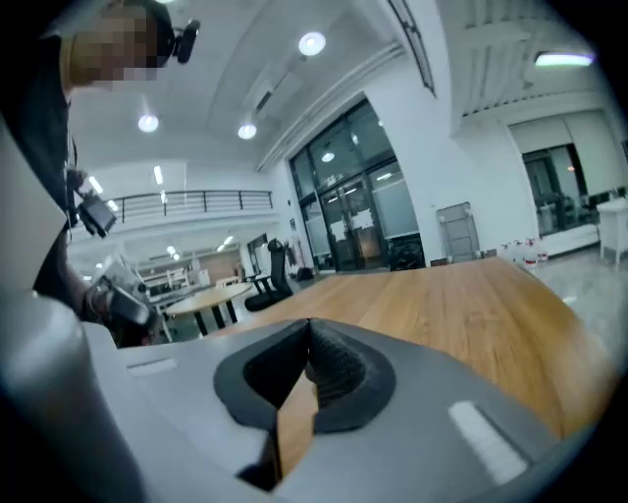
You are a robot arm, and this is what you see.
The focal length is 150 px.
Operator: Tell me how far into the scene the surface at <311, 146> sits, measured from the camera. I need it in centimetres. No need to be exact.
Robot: About 423 cm.
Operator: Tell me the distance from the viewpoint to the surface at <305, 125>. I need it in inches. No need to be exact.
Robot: About 142 in.
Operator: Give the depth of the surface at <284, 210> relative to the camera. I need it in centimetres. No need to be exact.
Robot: About 493 cm.
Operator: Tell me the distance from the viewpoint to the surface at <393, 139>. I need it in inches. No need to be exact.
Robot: About 92 in.
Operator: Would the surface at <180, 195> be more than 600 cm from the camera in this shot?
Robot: No.
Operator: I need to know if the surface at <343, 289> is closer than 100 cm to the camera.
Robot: Yes.
